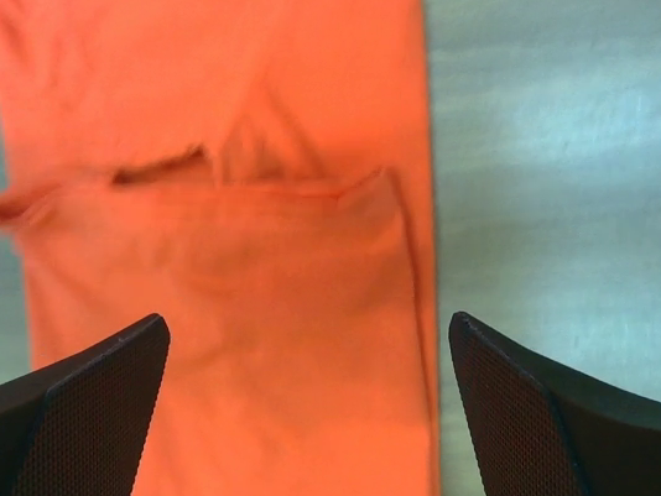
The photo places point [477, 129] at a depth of 8.1 inches.
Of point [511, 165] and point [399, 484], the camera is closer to point [511, 165].
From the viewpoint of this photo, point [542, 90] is 7.8 inches away.
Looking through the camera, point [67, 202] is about 10.1 inches away.
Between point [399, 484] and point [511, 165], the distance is 6.4 inches.
